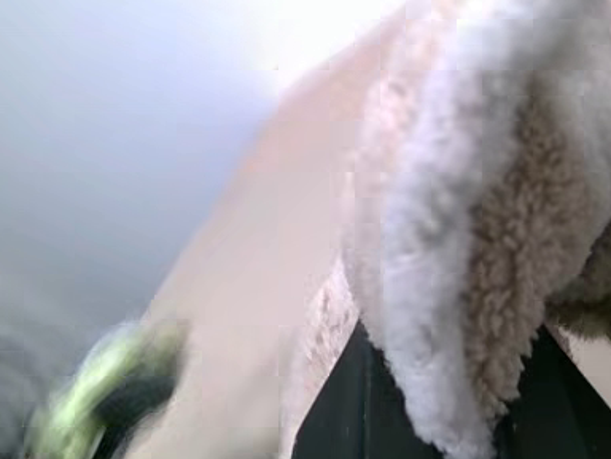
Give me the depth of the spot at (548,337).
Options: 0.038 m | 0.064 m | 0.107 m
=> 0.064 m
Can you estimate how far the spot at (548,337) is from the spot at (565,121)?
Options: 0.022 m | 0.011 m | 0.006 m
=> 0.022 m
does the spot at (516,305) sit further than 0.03 m away from the lens
Options: Yes | No
=> Yes
What depth does the camera see the spot at (460,447) at?
Options: 0.040 m | 0.060 m
=> 0.060 m
What depth does the camera see the spot at (116,402) at?
Options: 0.292 m | 0.430 m | 0.931 m | 0.633 m
=> 0.292 m
What's the range from the camera to the spot at (584,115)?
Options: 0.114 m | 0.060 m | 0.032 m | 0.017 m
=> 0.060 m
From where this photo was taken, how far away is the spot at (565,121)?
Options: 0.028 m | 0.060 m | 0.041 m
=> 0.060 m
